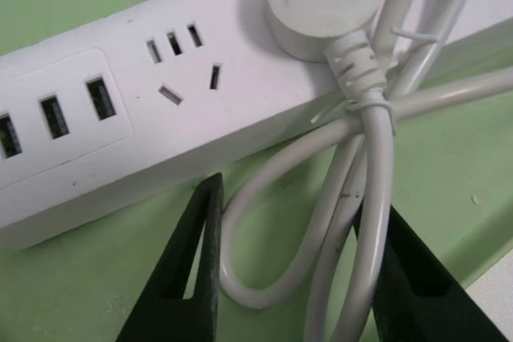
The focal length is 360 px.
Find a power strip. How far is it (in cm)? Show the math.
Pixel: (50, 135)
Opposite edges: (81, 26), (145, 197)
Size in pixels = √((145 - 81)² + (197 - 26)²) = 183 px
Physical size ≈ 5.6 cm
Depth = focal length · physical size / size in pixels = 360 · 5.6 / 183 = 11.0 cm
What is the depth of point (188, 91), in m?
0.103
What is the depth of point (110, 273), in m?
0.126
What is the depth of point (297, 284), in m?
0.117
